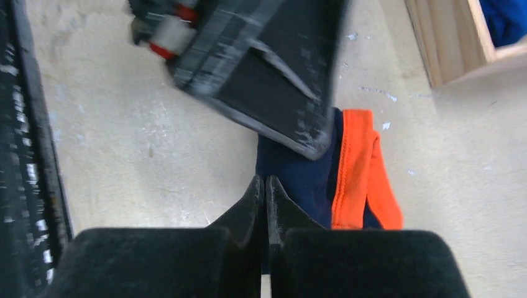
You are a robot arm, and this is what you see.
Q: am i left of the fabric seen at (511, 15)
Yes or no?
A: yes
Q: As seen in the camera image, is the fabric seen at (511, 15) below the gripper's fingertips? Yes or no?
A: No.
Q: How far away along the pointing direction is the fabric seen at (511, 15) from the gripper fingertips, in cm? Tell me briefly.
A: The approach-axis offset between the TCP and the fabric seen at (511, 15) is 7.9 centimeters.
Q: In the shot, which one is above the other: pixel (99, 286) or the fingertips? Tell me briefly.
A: In the shot, the fingertips are above pixel (99, 286).
